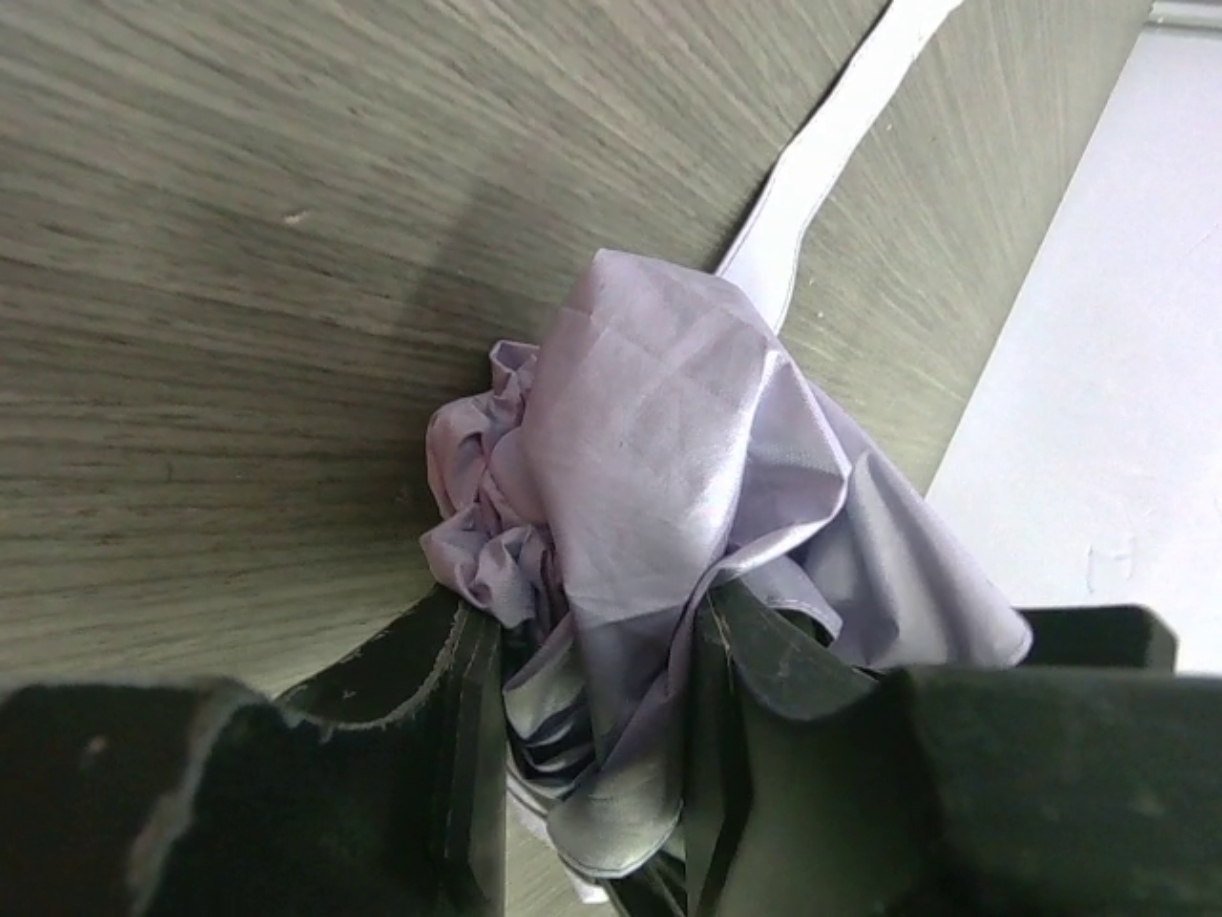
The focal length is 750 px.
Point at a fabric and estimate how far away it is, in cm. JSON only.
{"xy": [655, 457], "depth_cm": 10.6}
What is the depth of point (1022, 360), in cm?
63.0
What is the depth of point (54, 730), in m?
0.03
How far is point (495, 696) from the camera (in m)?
0.11
